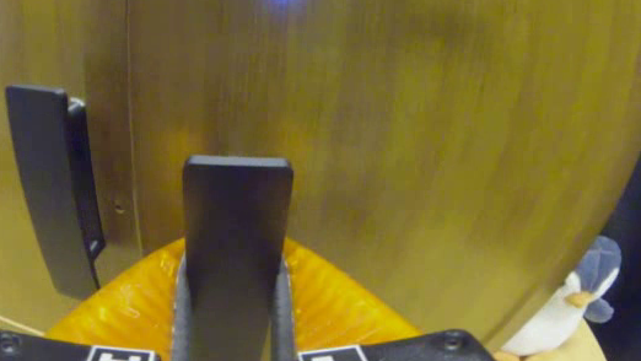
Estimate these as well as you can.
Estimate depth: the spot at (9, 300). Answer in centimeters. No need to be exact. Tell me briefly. The range from the camera to the spot at (9, 300) is 26 cm.
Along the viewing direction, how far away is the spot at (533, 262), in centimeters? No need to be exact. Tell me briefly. From the viewpoint of this photo, the spot at (533, 262) is 22 cm away.
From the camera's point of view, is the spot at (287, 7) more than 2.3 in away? Yes.
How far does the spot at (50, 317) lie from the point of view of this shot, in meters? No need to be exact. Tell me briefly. The spot at (50, 317) sits 0.27 m from the camera.
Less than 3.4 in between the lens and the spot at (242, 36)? No.
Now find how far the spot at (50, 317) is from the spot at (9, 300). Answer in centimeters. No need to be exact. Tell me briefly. The spot at (9, 300) and the spot at (50, 317) sit about 5 cm from each other.
